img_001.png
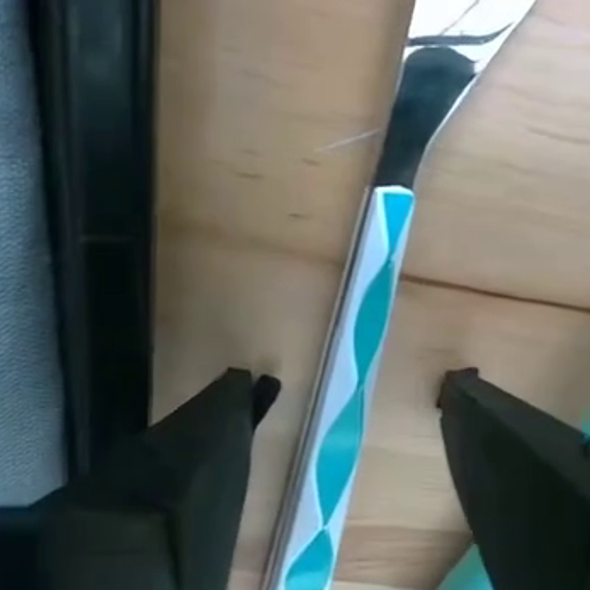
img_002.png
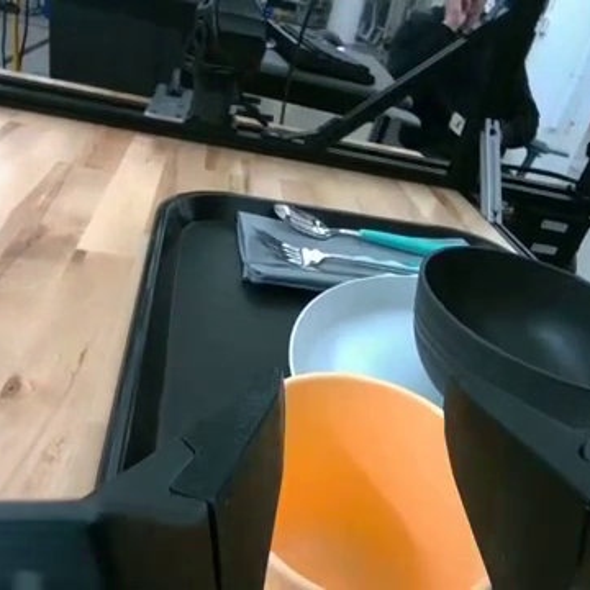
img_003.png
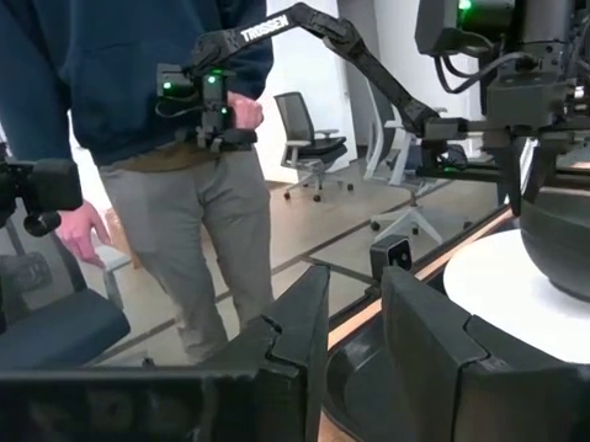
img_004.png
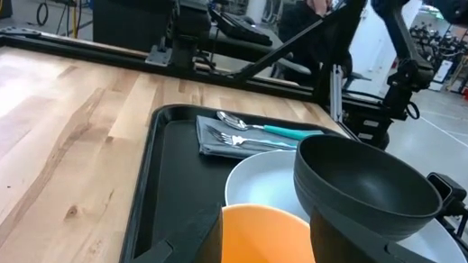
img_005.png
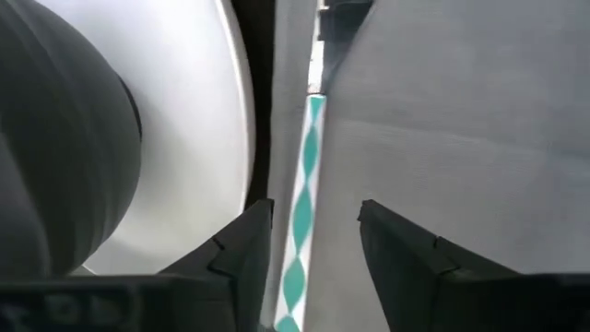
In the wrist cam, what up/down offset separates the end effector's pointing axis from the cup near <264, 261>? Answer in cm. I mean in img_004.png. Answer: down 8.6 cm
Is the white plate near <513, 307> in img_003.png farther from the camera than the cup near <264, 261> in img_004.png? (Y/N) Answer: Y
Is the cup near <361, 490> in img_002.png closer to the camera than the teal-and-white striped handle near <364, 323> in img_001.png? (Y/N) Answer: N
